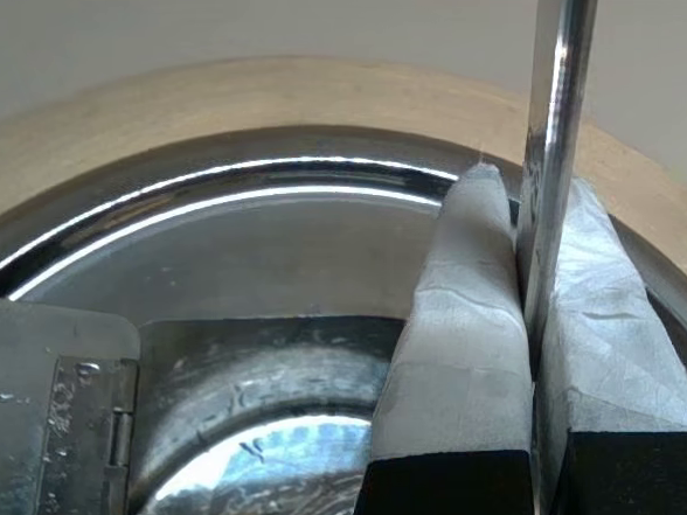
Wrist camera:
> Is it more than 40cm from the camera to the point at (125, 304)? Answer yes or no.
No
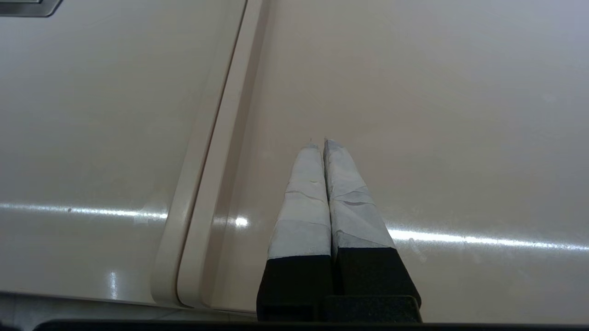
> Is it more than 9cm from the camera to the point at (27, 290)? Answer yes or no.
Yes
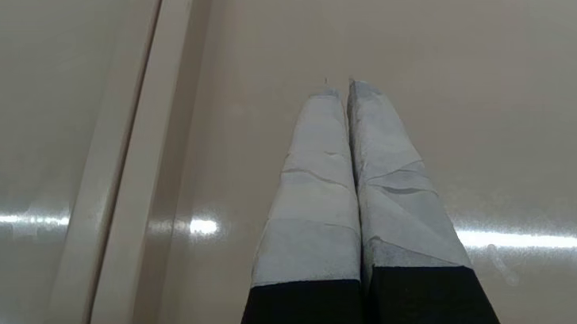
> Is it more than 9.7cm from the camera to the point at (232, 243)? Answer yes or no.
Yes
